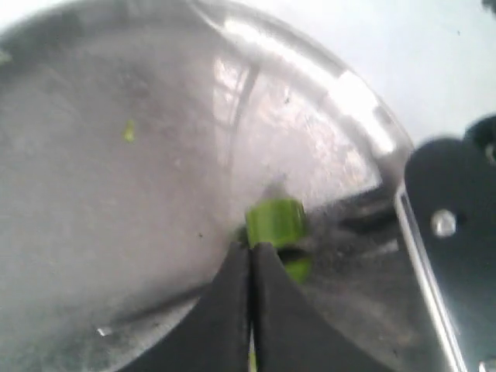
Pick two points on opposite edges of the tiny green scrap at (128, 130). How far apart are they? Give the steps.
Real span ≈ 1.1 cm
Edge pixels: (128, 120), (128, 142)
Apparent span = 142 − 120 = 22 px
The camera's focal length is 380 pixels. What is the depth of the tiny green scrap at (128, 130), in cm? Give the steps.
Distance = focal length × real span ÷ apparent span = 380 × 1.1 ÷ 22 = 19.0 cm
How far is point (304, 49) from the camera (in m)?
0.253
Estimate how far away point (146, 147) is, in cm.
18.7
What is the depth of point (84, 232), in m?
0.162
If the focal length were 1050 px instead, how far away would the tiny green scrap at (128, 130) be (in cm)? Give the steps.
Distance = focal length × real span ÷ apparent span = 1050 × 1.1 ÷ 22 = 52.5 cm
